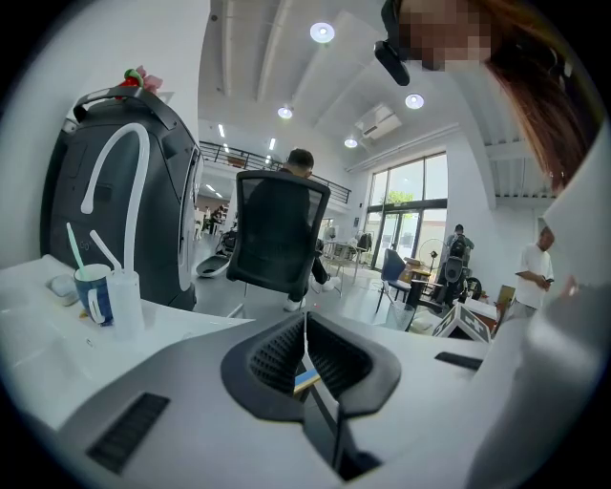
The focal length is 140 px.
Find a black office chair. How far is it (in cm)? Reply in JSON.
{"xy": [278, 235], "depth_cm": 76.9}
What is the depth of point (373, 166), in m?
5.533
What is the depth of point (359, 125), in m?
4.314
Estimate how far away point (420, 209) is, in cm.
403.1
